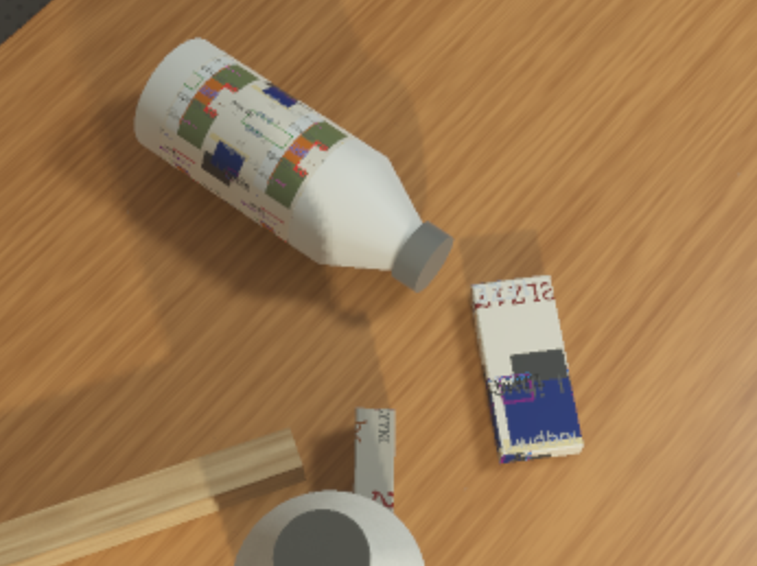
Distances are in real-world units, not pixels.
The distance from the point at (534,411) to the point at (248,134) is 177 millimeters.
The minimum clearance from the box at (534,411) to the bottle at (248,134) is 16 millimeters.
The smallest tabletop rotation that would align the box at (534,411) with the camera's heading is 7°.
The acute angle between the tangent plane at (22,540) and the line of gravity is 90°.
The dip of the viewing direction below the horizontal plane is 65°.
